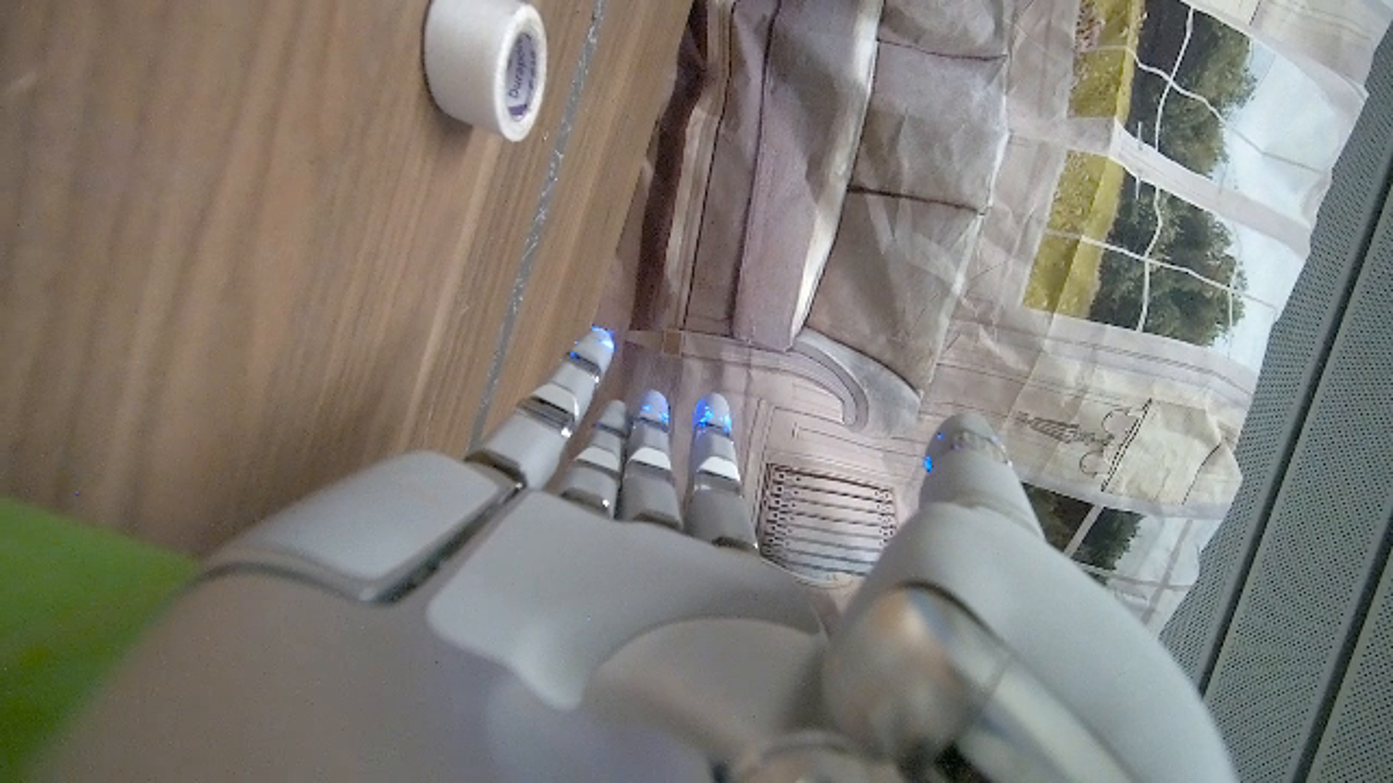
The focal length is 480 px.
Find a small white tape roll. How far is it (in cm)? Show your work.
Location: (486, 40)
Edge pixels: (425, 70), (545, 70)
Size in pixels = 545 - 425 = 120 px
Real size: about 4.2 cm
Depth = focal length * real size / size in pixels = 480 * 4.2 / 120 = 16.8 cm
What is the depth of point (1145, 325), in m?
0.527
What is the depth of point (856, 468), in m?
0.567
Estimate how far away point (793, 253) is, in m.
0.550
